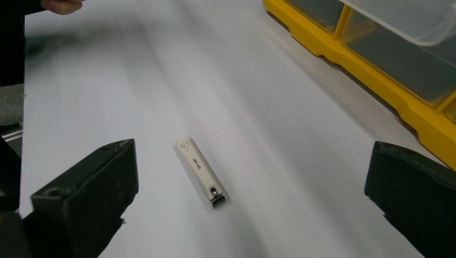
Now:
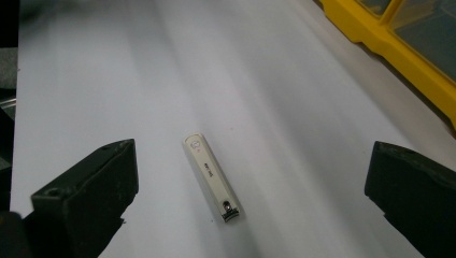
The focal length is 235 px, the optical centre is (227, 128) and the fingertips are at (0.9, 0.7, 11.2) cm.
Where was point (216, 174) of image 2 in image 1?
[203, 167]
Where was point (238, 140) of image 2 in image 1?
[222, 139]
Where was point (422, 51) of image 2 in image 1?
[369, 58]
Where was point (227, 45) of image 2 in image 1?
[210, 65]
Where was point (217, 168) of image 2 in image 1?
[204, 162]
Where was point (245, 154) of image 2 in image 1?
[229, 150]
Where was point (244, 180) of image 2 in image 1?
[229, 171]
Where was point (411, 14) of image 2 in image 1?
[358, 30]
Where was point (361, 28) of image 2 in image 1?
[320, 44]
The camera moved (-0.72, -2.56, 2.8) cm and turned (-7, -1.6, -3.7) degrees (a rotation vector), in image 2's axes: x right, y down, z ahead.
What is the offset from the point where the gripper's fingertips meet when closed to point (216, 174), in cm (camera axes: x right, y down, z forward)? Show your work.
Same point in image 1: (203, 167)
Lens distortion: small
Without the rotation = (203, 167) rotated by (7, 1.6, 3.7) degrees = (208, 137)
Shift in y = 137 - 174 = -37 px
Pixels from centre = 137 - 128 = 9 px
Depth = (focal length * move down - pixels from centre * move ahead) / shift = (235 * (-2.56) - 9 * 2.8) / (-37) = (-601.6 - 25.2) / (-37) = -626.8 / (-37) = 16.9 cm
Right of the camera = (x - centre x) * depth / focal length = (216 - 227) * 16.9 / 235 = -0.8 cm
Down from the camera = (y - centre y) * depth / focal length = (174 - 128) * 16.9 / 235 = 3.3 cm
Offset = (right, down, depth) - fingertips = (-0.8, 3.3, 16.9) - (0.9, 0.7, 11.2) = (-1.7, 2.6, 5.7) cm
Between the fingers? no
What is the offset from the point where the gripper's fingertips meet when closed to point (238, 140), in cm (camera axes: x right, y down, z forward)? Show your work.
Same point in image 1: (222, 139)
Lens distortion: small
Without the rotation = (222, 139) rotated by (7, 1.6, 3.7) degrees = (229, 110)
Shift in y = 110 - 140 = -30 px
Pixels from centre = 110 - 128 = -18 px
Depth = (focal length * move down - pixels from centre * move ahead) / shift = (235 * (-2.56) - (-18) * 2.8) / (-30) = (-601.6 - (-50.4)) / (-30) = -551.2 / (-30) = 18.4 cm
Right of the camera = (x - centre x) * depth / focal length = (238 - 227) * 18.4 / 235 = 0.9 cm
Down from the camera = (y - centre y) * depth / focal length = (140 - 128) * 18.4 / 235 = 0.9 cm
Offset = (right, down, depth) - fingertips = (0.9, 0.9, 18.4) - (0.9, 0.7, 11.2) = (0.0, 0.2, 7.2) cm
Between the fingers? no
